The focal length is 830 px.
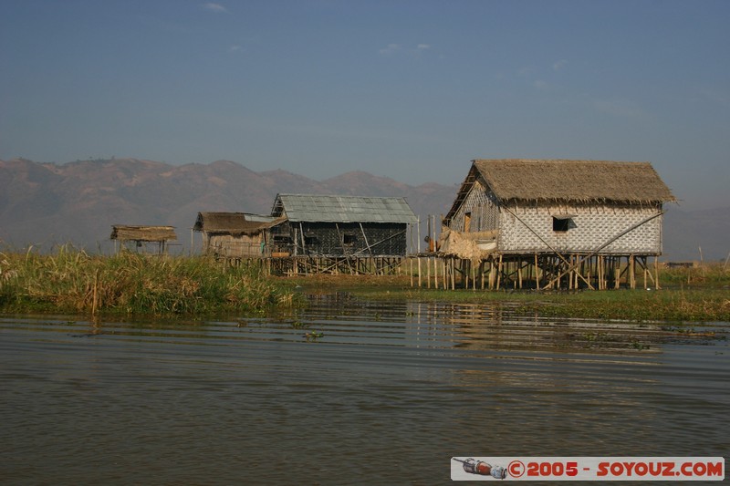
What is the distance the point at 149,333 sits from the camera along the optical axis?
14.7 m

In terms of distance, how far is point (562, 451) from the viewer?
6.83 meters

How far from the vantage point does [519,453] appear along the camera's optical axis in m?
6.76

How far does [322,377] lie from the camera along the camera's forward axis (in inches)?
399

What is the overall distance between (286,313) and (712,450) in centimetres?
1417

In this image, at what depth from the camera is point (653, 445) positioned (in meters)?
7.03

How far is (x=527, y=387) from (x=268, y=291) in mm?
12359

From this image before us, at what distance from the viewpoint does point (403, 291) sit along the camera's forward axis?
108 ft

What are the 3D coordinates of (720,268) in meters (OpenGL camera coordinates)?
(18.85, -1.35, -43.75)

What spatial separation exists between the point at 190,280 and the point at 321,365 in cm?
805

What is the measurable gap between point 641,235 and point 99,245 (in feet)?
79.2

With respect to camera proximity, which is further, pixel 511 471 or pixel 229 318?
pixel 229 318

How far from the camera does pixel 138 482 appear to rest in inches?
235

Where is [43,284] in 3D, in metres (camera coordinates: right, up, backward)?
(-7.29, -0.93, -18.69)

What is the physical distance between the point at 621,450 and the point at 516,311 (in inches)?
575

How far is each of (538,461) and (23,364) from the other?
23.7 feet

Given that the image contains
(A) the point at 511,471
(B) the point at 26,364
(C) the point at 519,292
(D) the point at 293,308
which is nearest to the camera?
(A) the point at 511,471

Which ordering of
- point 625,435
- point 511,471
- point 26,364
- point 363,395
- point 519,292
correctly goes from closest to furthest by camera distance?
point 511,471
point 625,435
point 363,395
point 26,364
point 519,292

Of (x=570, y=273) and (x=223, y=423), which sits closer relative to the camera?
(x=223, y=423)

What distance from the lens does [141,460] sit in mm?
6477

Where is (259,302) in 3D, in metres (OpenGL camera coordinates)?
(-2.63, -1.48, -20.61)

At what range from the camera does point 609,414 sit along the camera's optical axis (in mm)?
8156
